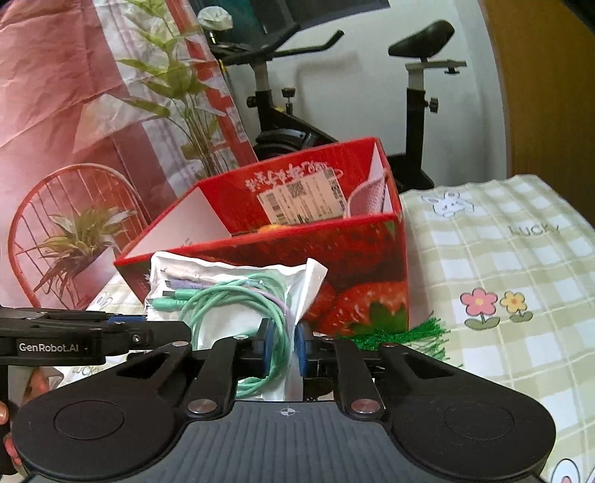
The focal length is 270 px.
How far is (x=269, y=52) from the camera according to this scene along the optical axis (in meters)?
0.646

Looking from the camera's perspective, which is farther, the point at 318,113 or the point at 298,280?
the point at 318,113

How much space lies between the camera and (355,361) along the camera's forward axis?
0.078 metres

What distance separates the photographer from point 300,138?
39.72 inches

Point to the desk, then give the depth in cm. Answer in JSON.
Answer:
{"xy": [521, 260], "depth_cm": 23.5}

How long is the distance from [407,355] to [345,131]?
1272 mm

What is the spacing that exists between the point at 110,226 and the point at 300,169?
53.7 centimetres

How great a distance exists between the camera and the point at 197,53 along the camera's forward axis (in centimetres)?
74.4

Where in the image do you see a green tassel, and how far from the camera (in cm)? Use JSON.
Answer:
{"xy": [405, 334], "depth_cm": 23.4}

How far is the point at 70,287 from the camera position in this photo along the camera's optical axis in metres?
0.539

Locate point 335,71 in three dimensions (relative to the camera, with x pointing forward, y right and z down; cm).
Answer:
(100.1, 22.6, -82.8)

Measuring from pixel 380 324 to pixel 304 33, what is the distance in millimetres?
1292

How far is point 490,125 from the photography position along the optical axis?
68.0 centimetres

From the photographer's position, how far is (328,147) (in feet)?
1.194

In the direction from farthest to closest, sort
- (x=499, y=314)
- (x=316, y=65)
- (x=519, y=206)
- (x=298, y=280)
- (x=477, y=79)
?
(x=316, y=65) → (x=477, y=79) → (x=519, y=206) → (x=499, y=314) → (x=298, y=280)

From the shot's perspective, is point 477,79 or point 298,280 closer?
point 298,280

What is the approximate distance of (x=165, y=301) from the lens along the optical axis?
0.173 m

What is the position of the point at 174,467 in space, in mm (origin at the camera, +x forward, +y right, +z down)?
(37, -20, 37)

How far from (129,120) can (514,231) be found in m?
0.892
